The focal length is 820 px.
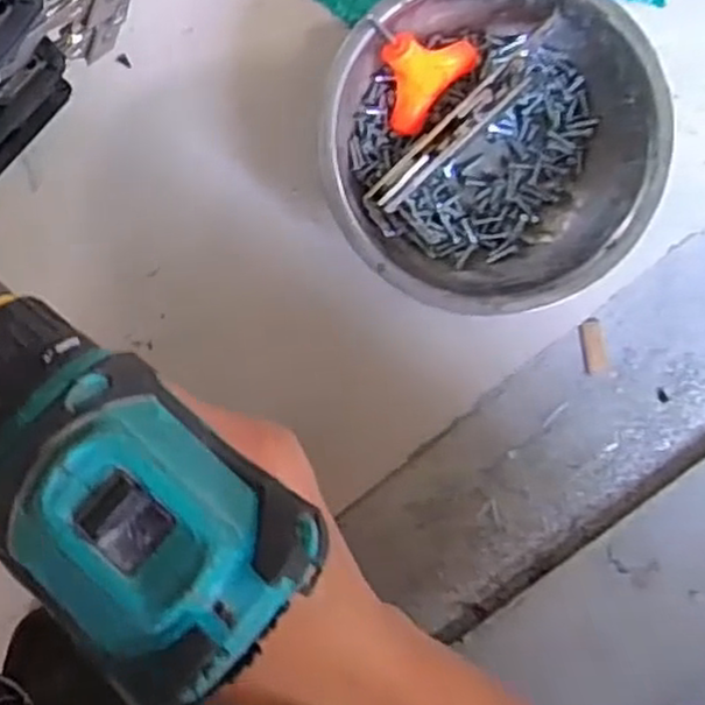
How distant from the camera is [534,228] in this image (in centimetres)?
51.0

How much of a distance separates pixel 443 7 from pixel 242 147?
140 millimetres

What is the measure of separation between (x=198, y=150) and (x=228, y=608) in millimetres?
364

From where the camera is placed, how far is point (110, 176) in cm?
48.6

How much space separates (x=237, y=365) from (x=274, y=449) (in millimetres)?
272

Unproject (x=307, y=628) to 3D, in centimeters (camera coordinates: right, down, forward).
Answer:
(-1.7, 8.0, 25.5)

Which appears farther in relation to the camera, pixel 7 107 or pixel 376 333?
pixel 376 333

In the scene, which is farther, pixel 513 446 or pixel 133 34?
pixel 513 446

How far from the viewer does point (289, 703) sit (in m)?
0.247

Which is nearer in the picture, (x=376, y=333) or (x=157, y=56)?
(x=157, y=56)

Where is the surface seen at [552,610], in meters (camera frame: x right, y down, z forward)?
(0.114, 0.152, 0.557)

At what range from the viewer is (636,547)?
55.5cm

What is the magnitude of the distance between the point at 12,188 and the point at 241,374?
0.608 feet

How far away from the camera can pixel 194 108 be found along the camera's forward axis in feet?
1.584

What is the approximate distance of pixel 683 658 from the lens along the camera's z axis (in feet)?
1.853

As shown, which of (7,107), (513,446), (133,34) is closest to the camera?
(7,107)

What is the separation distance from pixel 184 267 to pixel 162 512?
1.114ft

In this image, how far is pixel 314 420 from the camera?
52.5 centimetres

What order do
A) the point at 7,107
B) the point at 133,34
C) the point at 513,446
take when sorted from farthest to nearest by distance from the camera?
the point at 513,446, the point at 133,34, the point at 7,107

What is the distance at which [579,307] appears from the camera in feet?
1.758

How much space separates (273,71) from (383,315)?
0.540 feet

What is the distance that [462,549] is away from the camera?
54.8 cm

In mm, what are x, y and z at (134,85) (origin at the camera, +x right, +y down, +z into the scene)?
(-136, -166, 475)
